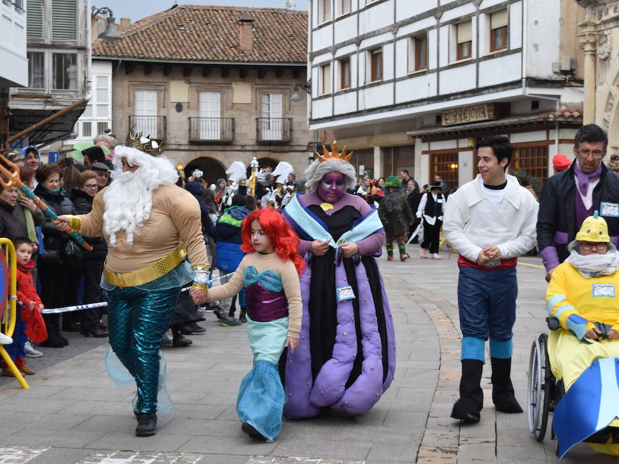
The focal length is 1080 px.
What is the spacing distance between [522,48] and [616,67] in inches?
159

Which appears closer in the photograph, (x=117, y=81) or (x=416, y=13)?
(x=416, y=13)

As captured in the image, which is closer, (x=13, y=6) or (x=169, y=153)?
(x=13, y=6)

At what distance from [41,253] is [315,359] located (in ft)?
13.6

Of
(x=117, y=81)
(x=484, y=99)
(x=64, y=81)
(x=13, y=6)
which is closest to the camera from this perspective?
(x=13, y=6)

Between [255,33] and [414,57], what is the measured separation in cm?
1969

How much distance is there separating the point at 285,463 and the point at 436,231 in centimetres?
1864

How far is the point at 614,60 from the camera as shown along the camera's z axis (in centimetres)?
2699

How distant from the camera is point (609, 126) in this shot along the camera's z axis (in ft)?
89.2

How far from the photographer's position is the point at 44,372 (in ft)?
29.3

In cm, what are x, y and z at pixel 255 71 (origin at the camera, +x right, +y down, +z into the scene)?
(-264, -789, 5313)

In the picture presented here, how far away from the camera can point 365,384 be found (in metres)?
6.89

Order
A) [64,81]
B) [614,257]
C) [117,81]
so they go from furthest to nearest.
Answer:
[117,81], [64,81], [614,257]

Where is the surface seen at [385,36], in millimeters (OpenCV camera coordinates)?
(2629, -6809, 37828)

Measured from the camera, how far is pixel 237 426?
22.4 feet

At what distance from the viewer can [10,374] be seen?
875cm

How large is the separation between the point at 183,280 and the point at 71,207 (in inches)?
164

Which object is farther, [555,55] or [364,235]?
[555,55]

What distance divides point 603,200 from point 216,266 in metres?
6.88

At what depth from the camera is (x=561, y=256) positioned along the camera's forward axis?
23.1 ft

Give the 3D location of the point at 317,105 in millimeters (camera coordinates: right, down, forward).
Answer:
(309, -5106, 43548)

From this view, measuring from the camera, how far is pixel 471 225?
7030 millimetres

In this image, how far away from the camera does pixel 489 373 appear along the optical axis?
8.81 meters
